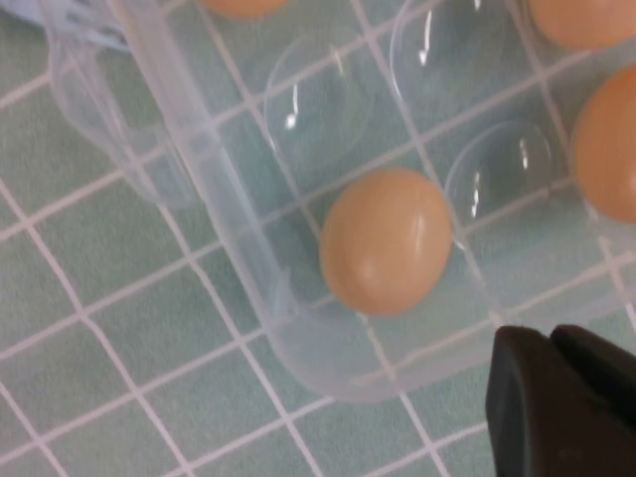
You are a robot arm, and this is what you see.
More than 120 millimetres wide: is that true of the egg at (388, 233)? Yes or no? No
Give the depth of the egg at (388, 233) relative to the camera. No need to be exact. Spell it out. One hundred ninety-one millimetres
